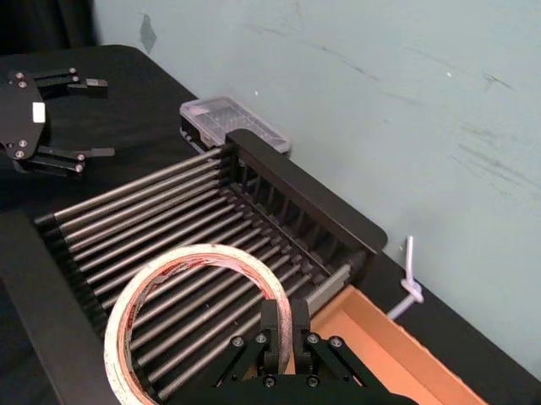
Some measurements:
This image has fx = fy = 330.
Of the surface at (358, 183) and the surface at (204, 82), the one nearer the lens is the surface at (358, 183).
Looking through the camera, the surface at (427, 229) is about 35.6 centimetres away.
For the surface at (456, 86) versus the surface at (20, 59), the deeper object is the surface at (20, 59).
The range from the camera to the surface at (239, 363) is 14.2 centimetres.
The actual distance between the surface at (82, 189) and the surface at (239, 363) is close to 35.5 centimetres.
